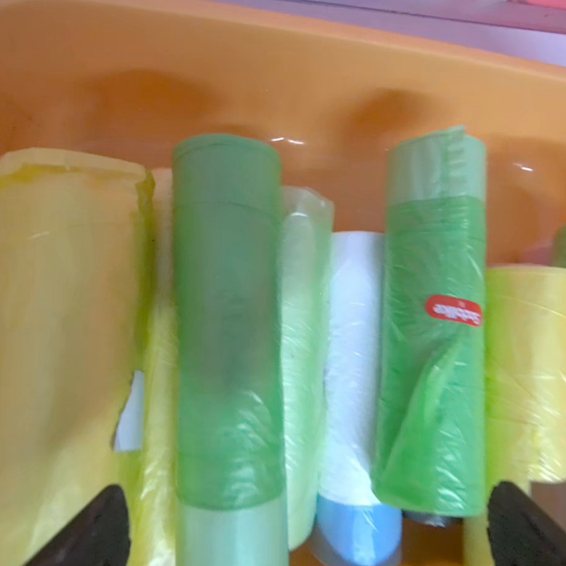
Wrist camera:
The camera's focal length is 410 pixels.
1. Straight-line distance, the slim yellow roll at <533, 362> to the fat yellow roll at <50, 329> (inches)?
That's roughly 7.0 inches.
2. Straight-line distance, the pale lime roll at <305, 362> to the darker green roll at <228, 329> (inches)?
That's roughly 2.0 inches.
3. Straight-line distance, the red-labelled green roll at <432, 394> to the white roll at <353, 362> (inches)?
That's roughly 1.6 inches.
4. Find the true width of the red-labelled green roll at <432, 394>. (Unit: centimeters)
Close to 4.2 centimeters.
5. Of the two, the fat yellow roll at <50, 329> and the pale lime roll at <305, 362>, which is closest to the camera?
It's the fat yellow roll.
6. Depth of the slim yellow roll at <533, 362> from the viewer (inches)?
6.8 inches from the camera.
